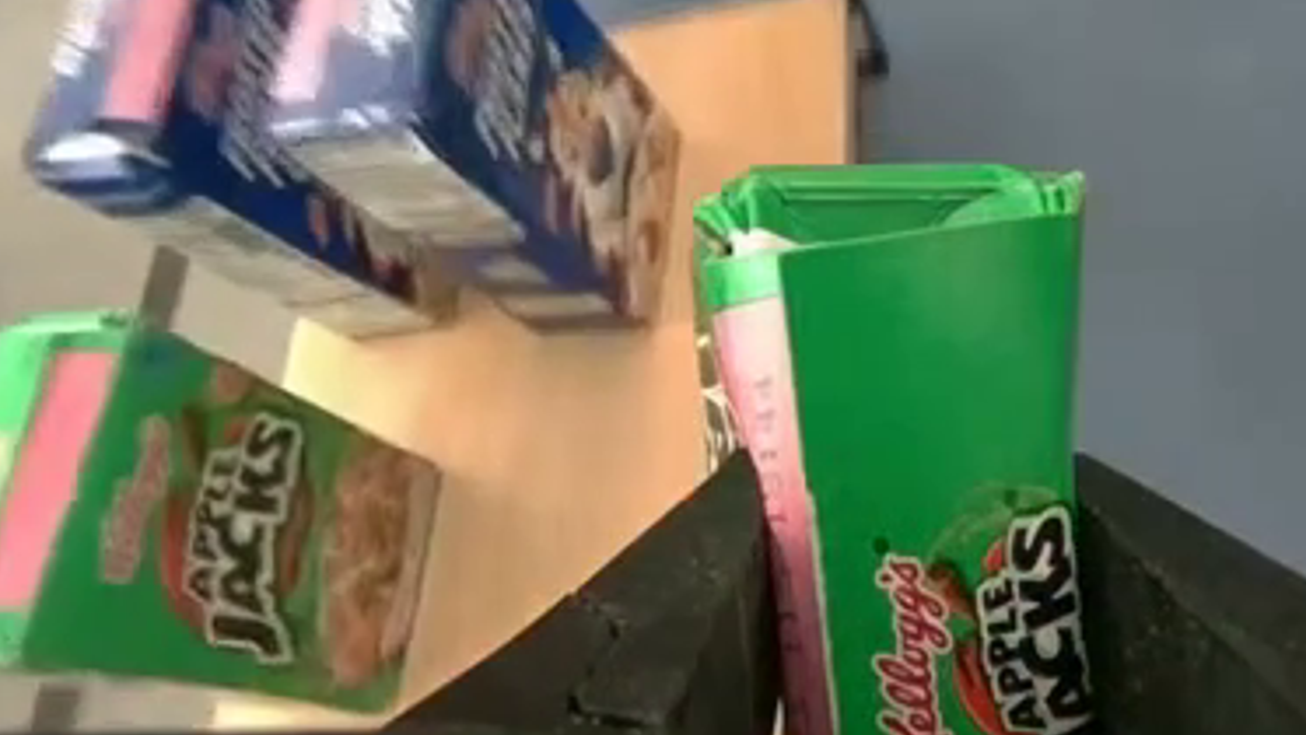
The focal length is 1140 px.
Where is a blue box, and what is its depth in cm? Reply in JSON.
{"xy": [460, 103], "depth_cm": 25.9}
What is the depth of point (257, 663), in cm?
27.3
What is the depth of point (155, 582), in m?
0.246
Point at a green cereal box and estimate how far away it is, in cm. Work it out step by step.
Position in the image: (169, 533)
Edge pixels: (145, 675), (182, 341)
Span in the image = √((182 - 145)² + (675 - 341)²) = 336 px
True span ≈ 7.3 cm
Distance from the camera = focal length · true span / span in the image = 1140 · 7.3 / 336 = 24.8 cm
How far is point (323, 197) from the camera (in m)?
0.321
